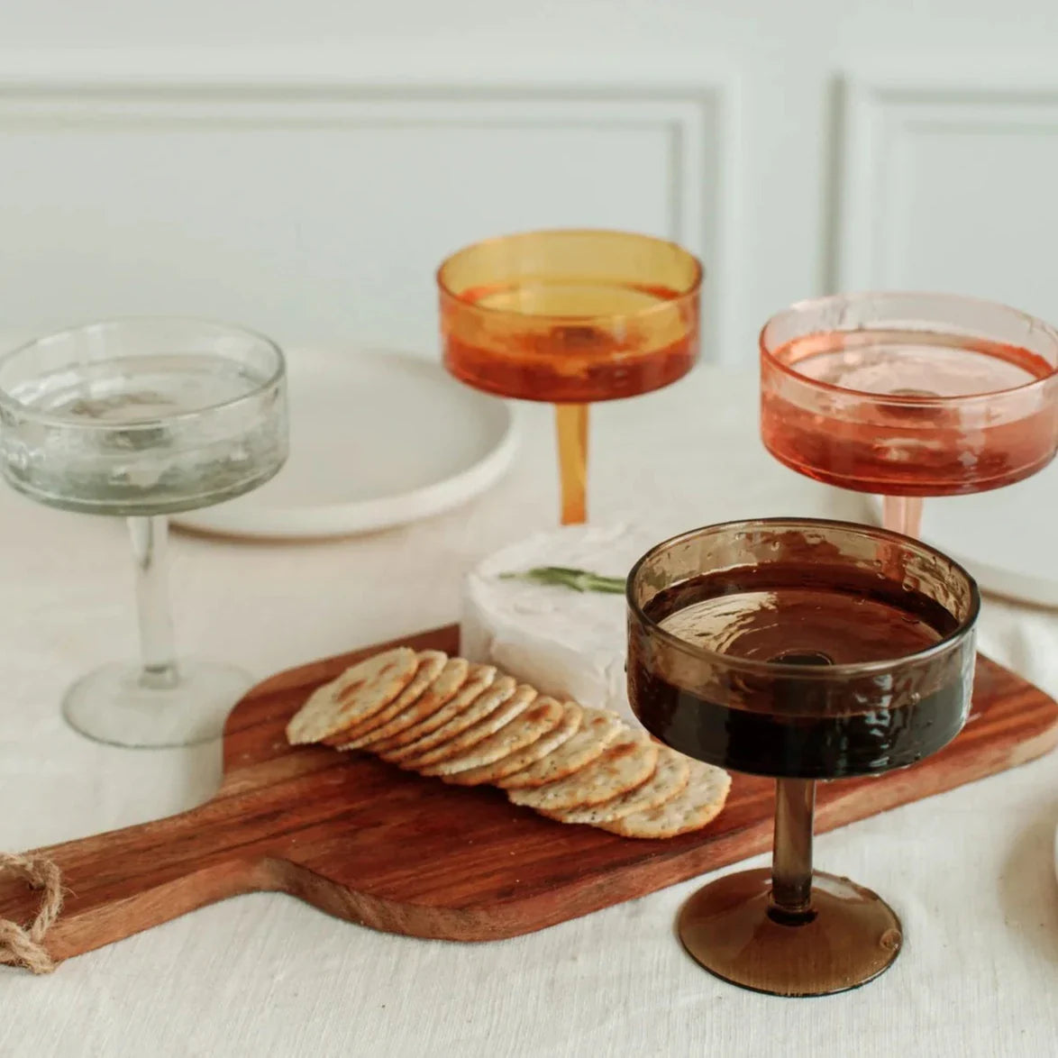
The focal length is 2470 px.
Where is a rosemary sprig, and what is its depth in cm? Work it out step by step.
Pixel: (569, 579)
Endpoints: (500, 573), (624, 585)
Size in the image = √((624 - 500)² + (585 - 573)²) = 125 px
Actual size ≈ 4.5 cm
Distance = focal length · actual size / size in the image = 2470 · 4.5 / 125 = 88.9 cm
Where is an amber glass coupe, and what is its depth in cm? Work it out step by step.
Pixel: (797, 713)
Endpoints: (788, 992), (806, 523)
Size in the image = √((806 - 788)² + (992 - 523)²) = 469 px
Actual size ≈ 13.8 cm
Distance = focal length · actual size / size in the image = 2470 · 13.8 / 469 = 72.7 cm
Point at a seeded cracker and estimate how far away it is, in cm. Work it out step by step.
Pixel: (597, 777)
Endpoints: (515, 803), (657, 750)
Size in the image = √((657 - 515)² + (803 - 750)²) = 152 px
Actual size ≈ 5.0 cm
Distance = focal length · actual size / size in the image = 2470 · 5.0 / 152 = 81.2 cm
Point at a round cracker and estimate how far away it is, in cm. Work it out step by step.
Pixel: (637, 797)
Endpoints: (560, 822), (690, 767)
Size in the image = √((690 - 560)² + (822 - 767)²) = 141 px
Actual size ≈ 4.7 cm
Distance = focal length · actual size / size in the image = 2470 · 4.7 / 141 = 82.3 cm
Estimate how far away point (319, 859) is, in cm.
79.6
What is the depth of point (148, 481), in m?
0.854
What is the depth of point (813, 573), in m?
0.739
